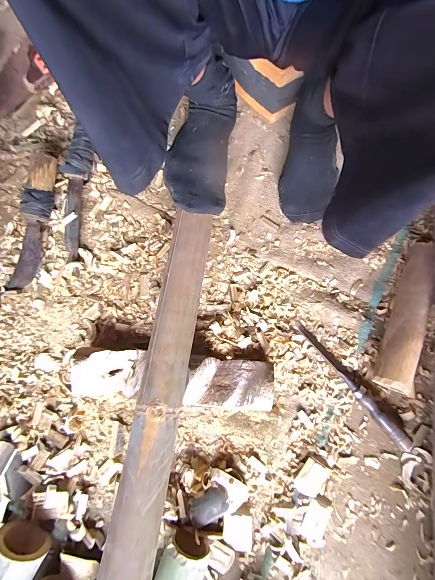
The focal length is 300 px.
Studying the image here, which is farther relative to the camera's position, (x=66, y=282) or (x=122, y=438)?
(x=66, y=282)

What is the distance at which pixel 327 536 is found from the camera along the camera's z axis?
0.43 metres

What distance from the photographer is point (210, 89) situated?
40.0 centimetres

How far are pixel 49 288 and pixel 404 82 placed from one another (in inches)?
20.60

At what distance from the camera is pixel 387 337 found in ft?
1.51

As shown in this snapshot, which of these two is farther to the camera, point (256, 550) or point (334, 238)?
point (256, 550)

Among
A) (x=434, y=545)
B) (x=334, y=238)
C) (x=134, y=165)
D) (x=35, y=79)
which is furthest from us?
(x=35, y=79)

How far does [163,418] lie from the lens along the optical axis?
1.208 feet

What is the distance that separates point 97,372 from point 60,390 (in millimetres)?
83

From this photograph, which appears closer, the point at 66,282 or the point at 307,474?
the point at 307,474

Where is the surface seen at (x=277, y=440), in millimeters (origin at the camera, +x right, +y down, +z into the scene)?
(92, 231, 455)

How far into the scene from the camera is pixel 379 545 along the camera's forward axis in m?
0.43

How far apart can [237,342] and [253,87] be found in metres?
0.44

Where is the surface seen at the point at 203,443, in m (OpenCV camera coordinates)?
(-0.021, 0.236, 0.456)

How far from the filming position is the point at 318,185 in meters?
0.50

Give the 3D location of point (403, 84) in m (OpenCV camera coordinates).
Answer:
(0.125, -0.138, 0.200)

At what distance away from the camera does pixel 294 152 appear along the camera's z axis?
0.49m

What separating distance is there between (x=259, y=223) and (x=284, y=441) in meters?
0.36

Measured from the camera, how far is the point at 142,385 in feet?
1.27

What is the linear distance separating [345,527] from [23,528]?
0.46m

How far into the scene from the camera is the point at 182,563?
375 millimetres

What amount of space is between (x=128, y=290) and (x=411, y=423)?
50.0cm

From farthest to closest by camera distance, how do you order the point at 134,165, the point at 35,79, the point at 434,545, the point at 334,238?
the point at 35,79
the point at 434,545
the point at 334,238
the point at 134,165
